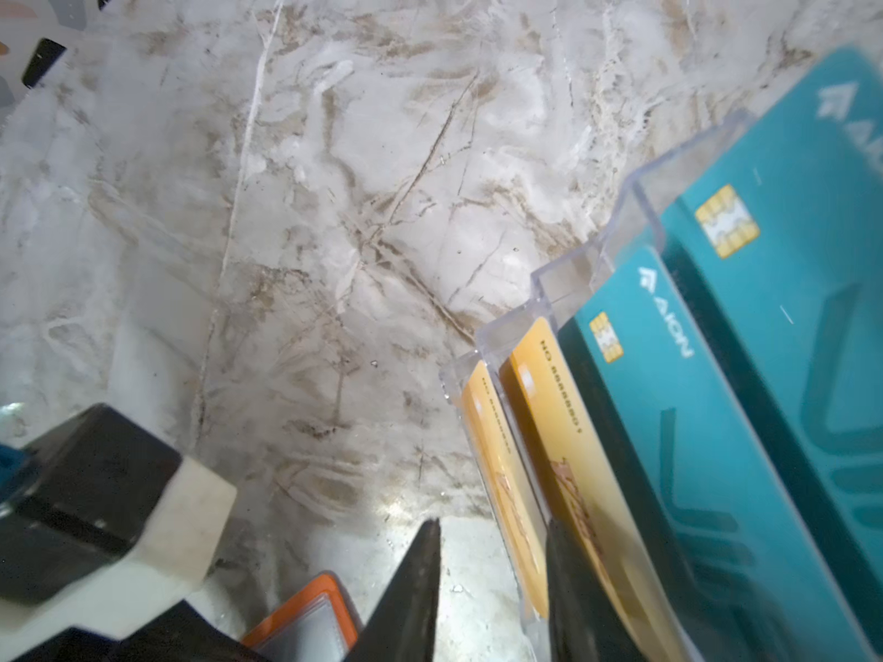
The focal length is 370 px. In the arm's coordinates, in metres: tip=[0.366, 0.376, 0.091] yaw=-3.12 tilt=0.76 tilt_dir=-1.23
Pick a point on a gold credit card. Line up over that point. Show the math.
Gold credit card: pixel (572, 467)
Spot straight below the gripper: (534, 494)
Offset right in the picture ≈ 0.020 m
Offset up in the picture ≈ 0.016 m
Picture right, in the arm's axes = (cos(yaw), sin(yaw)) = (cos(-3.12), sin(-3.12)) = (-1.000, -0.022)
Picture up, in the arm's axes = (-sin(yaw), cos(yaw)) = (0.022, -1.000)
Move = offset right × picture right + offset up × picture up = 0.020 × (-1.000, -0.022) + 0.016 × (0.022, -1.000) = (-0.020, -0.016) m
Target = tip + move = (0.366, 0.376) + (-0.020, -0.016) = (0.346, 0.360) m
Distance to move = √((-0.020)² + (-0.016)²) = 0.026 m
Already lined up (within 0.02 m)? 0.026 ≥ 0.02, so no
